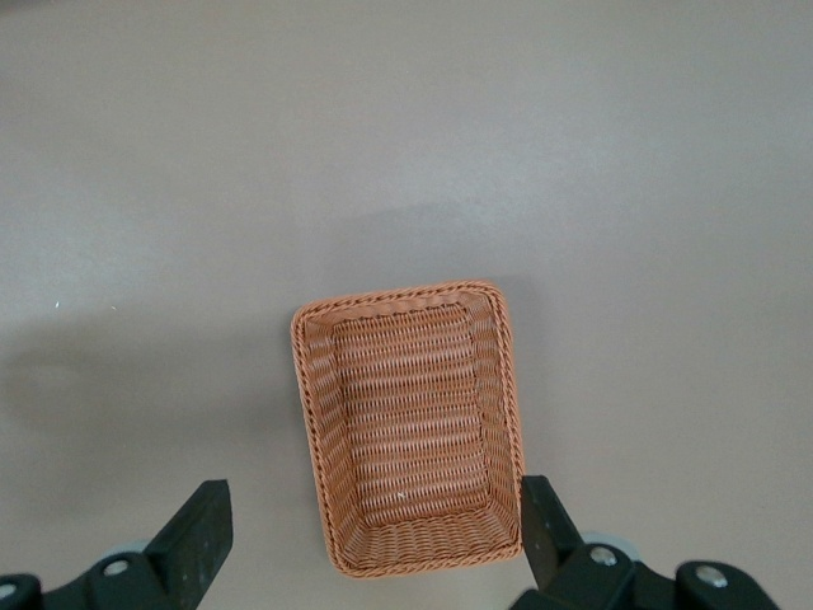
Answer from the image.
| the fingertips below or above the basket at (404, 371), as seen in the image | below |
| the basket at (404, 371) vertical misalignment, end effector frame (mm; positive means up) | -71 |
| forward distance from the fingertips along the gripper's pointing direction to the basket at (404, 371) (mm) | 437 |
